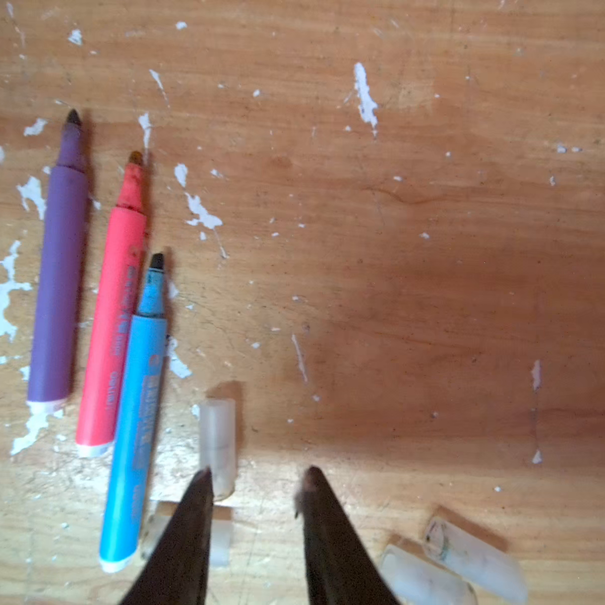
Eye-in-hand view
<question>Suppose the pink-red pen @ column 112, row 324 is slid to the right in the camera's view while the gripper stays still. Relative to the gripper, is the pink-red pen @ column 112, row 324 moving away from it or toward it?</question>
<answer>Toward it</answer>
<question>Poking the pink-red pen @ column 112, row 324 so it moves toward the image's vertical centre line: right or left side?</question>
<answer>Left</answer>
